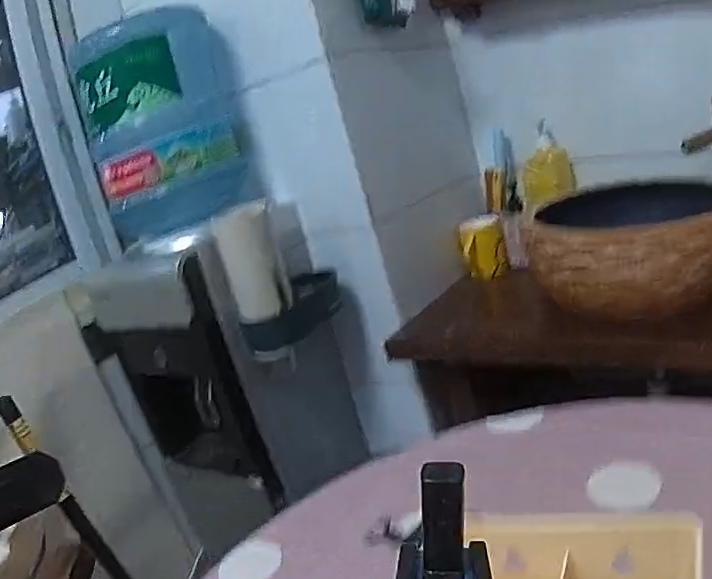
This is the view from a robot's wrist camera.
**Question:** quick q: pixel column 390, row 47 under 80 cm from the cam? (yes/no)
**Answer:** No

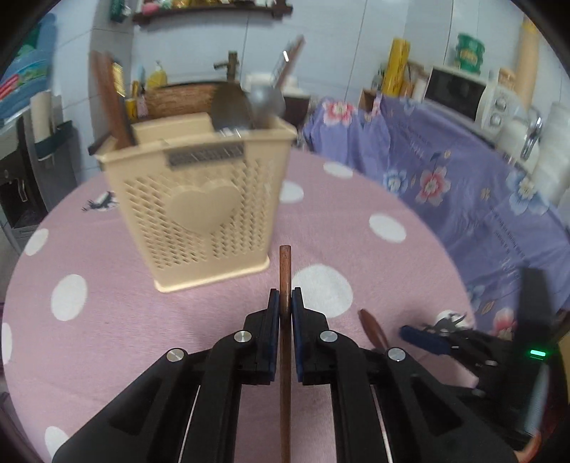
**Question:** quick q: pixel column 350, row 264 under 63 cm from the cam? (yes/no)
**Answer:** Yes

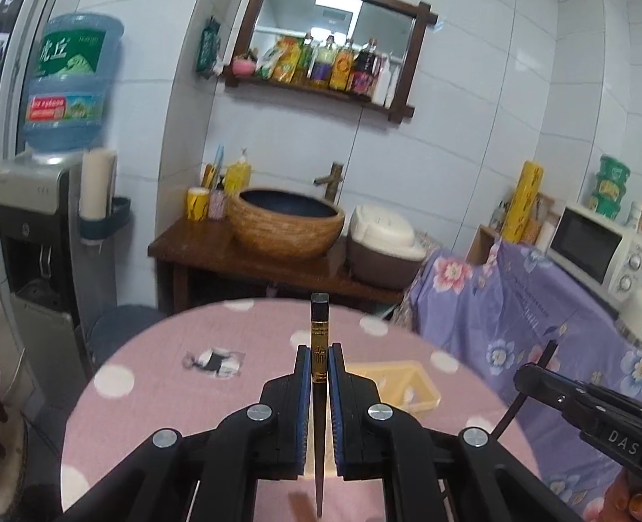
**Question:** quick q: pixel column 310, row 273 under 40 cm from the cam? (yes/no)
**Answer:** No

